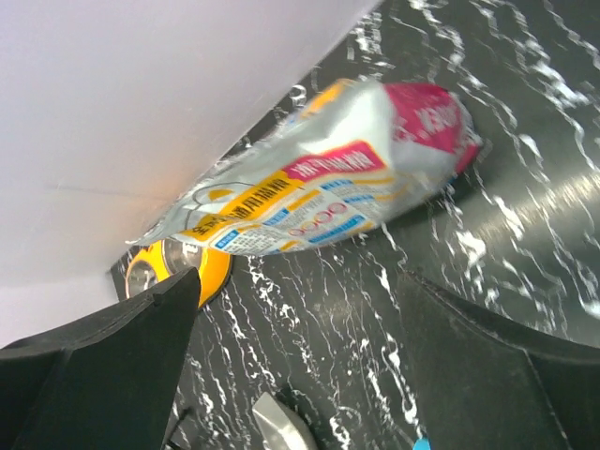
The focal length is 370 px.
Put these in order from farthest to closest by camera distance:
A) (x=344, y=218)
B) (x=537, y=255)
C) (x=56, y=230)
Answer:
1. (x=56, y=230)
2. (x=537, y=255)
3. (x=344, y=218)

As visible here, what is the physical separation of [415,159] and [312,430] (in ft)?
1.645

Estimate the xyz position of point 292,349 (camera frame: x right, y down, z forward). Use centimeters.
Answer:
(-1.4, 20.3, 61.8)

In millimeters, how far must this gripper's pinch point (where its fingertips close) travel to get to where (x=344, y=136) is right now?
134

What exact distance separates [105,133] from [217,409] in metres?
0.555

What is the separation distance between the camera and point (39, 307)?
882 millimetres

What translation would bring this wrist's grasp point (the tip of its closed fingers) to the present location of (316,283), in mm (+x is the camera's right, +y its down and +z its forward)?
(27, 67, 438)

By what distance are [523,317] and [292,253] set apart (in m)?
0.338

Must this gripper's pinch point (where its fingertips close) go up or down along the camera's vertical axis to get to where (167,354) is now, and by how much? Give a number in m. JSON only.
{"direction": "down", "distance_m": 0.019}

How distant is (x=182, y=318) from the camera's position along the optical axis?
0.127 m

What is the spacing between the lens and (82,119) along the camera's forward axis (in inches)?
20.17

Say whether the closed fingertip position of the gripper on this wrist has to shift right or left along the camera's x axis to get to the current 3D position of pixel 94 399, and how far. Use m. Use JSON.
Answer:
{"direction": "left", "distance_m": 0.040}

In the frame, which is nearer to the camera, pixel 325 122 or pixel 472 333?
pixel 472 333

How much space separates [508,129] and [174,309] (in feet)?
1.431

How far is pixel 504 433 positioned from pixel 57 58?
0.530m

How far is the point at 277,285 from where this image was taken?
2.088 feet

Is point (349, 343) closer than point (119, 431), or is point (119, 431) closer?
point (119, 431)

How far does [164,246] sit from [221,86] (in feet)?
1.198

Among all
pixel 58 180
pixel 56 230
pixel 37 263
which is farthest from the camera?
pixel 37 263

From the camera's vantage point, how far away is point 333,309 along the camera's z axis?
0.568 m

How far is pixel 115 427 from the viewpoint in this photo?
0.082 metres

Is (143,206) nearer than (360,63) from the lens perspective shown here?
No

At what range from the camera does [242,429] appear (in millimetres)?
695

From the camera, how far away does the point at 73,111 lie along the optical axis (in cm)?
49.4

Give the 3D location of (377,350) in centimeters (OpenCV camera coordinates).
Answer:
(11.0, 17.4, 52.5)

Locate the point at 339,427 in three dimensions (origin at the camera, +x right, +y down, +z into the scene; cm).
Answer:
(6.1, 30.6, 56.4)

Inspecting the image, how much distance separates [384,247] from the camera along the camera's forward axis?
1.692ft
